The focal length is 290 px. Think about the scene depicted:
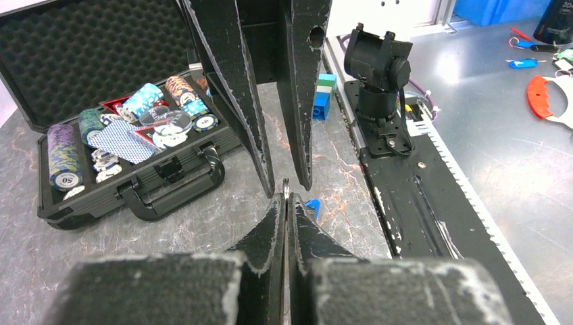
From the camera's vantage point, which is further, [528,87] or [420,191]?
[528,87]

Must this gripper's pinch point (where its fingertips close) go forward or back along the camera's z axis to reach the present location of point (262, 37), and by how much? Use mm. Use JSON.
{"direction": "back", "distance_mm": 20}

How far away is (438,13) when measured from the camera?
68.4cm

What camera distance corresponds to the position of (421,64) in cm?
59.5

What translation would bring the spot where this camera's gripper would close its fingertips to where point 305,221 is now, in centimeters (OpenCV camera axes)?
(0.7, 0.3, -4.2)

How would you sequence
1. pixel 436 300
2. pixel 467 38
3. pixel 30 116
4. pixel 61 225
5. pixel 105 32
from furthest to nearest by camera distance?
pixel 467 38 → pixel 105 32 → pixel 30 116 → pixel 61 225 → pixel 436 300

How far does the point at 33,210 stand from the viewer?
449 mm

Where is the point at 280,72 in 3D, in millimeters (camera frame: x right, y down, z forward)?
(-5, -45, 145)

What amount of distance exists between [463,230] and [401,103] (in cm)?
20.7

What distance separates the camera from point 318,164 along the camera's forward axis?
0.452 metres

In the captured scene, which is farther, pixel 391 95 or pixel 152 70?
pixel 152 70

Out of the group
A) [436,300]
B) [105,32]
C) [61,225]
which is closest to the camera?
[436,300]

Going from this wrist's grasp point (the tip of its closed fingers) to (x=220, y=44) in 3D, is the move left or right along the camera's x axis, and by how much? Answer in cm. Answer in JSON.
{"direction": "left", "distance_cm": 2.8}

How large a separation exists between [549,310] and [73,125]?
69.5 cm

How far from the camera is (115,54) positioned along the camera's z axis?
1.817ft

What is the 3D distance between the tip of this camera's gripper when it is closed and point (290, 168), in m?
0.302

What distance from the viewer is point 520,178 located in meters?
0.394

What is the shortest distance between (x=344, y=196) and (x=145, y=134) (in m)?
0.312

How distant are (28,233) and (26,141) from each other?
0.808ft

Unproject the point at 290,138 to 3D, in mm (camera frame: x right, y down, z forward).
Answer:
(0, -14, 162)

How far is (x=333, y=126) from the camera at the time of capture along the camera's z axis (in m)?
0.505

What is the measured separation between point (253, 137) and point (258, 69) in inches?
1.29

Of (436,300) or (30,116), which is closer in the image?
(436,300)

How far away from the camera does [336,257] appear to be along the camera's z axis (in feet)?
0.238

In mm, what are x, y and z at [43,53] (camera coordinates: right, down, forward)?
(-443, -197, 518)

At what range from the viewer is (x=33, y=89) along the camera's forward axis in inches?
20.08

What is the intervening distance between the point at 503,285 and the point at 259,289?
36.8 centimetres
